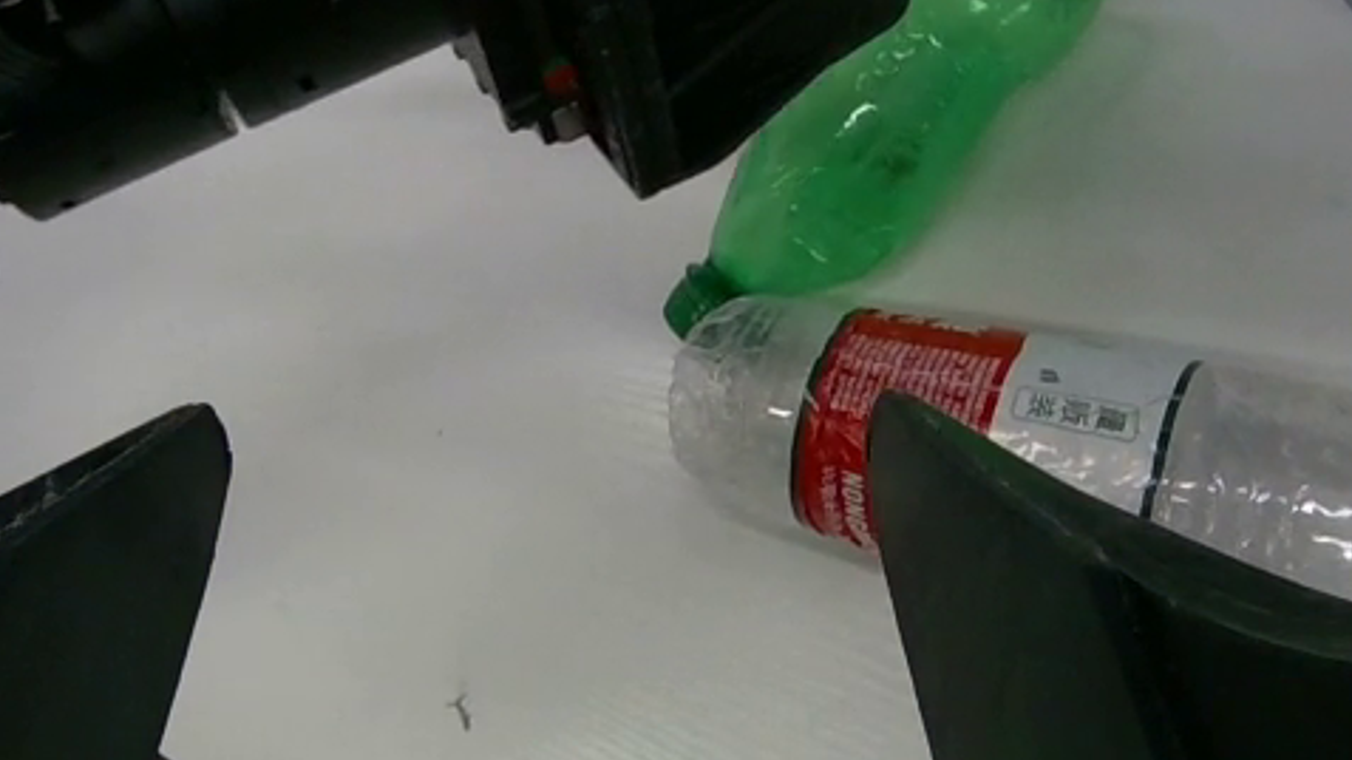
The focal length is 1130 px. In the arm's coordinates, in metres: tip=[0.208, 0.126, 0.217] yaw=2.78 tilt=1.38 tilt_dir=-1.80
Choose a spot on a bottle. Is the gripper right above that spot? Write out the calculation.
Bottle: pixel (1350, 494)
Spot straight below the gripper: (999, 625)
Gap right in the image ≈ 0.085 m
Gap up in the image ≈ 0.010 m
Image right, in the arm's axes = (cos(yaw), sin(yaw)) = (cos(2.78), sin(2.78)) = (-0.935, 0.354)
Image up, in the arm's axes = (-sin(yaw), cos(yaw)) = (-0.354, -0.935)
Move = gap right × image right + gap up × image up = 0.085 × (-0.935, 0.354) + 0.010 × (-0.354, -0.935) = (-0.083, 0.021) m
Target = tip + move = (0.208, 0.126) + (-0.083, 0.021) = (0.125, 0.147) m
Length of the move = √((-0.083)² + 0.021²) = 0.086 m
Lined up (within 0.02 m)? 0.086 ≥ 0.02, so no
